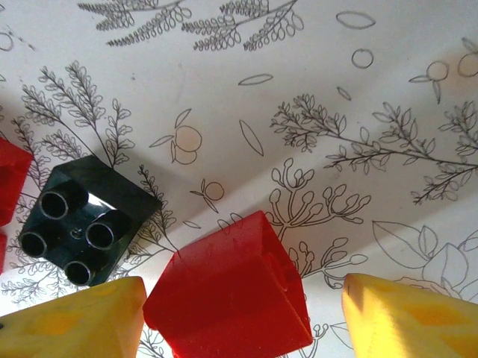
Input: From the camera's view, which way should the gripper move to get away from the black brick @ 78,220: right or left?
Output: Right.
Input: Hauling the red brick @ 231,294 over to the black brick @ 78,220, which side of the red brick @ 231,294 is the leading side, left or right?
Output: Left.
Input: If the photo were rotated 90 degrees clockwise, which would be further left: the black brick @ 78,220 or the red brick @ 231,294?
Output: The red brick.
